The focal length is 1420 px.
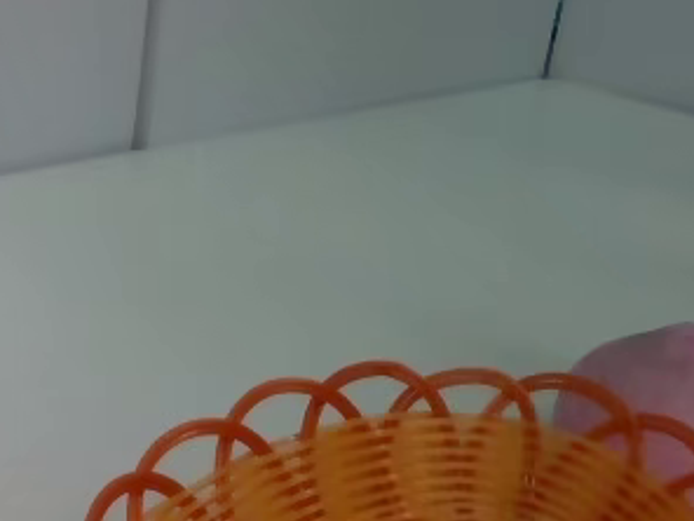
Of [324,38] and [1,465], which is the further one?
[324,38]

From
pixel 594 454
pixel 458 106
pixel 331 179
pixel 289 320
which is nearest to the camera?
pixel 594 454

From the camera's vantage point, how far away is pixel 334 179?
0.66 meters

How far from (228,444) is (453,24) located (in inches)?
20.81

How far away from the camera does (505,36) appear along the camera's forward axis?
87.2 cm

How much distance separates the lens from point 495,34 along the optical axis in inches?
33.97

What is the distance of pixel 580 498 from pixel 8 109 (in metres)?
0.31

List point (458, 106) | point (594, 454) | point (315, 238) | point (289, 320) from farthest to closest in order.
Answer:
point (458, 106)
point (315, 238)
point (289, 320)
point (594, 454)

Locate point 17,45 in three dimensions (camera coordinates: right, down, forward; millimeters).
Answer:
(-132, -86, 572)

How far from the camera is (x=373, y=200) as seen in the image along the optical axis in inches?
24.97

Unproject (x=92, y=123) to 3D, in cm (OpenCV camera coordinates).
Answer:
(-11.0, -6.0, 61.8)

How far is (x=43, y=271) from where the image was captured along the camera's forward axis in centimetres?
50.0

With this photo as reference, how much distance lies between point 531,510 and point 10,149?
0.31m

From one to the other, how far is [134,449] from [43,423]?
0.092 feet

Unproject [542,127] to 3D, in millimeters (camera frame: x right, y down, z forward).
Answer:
(110, -75, 808)

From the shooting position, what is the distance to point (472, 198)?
0.66m

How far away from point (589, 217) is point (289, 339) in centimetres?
23.0

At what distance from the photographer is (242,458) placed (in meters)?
0.33

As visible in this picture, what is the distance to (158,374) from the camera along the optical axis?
0.44 metres

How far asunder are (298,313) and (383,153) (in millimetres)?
225

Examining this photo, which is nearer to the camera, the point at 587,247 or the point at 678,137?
the point at 587,247

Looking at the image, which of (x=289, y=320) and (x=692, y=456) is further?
(x=289, y=320)

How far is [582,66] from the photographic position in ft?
3.02
